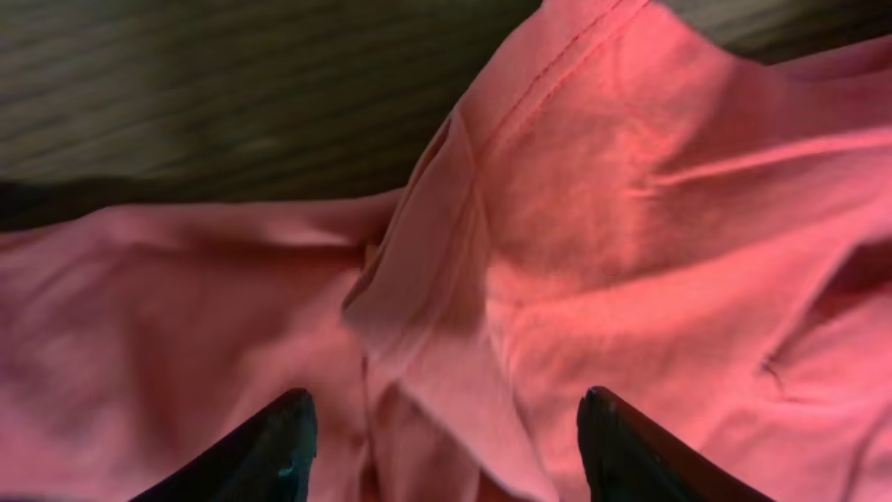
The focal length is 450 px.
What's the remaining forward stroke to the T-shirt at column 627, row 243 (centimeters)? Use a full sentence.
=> In the gripper's forward direction, the gap from the tips to the T-shirt at column 627, row 243 measures 5.4 cm.
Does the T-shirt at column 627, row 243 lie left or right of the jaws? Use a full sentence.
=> Relative to the end effector, the T-shirt at column 627, row 243 falls on the right.
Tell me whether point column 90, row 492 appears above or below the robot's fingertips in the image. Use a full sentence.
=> Point column 90, row 492 appears below the robot's fingertips in the image.
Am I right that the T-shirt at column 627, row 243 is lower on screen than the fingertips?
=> No.
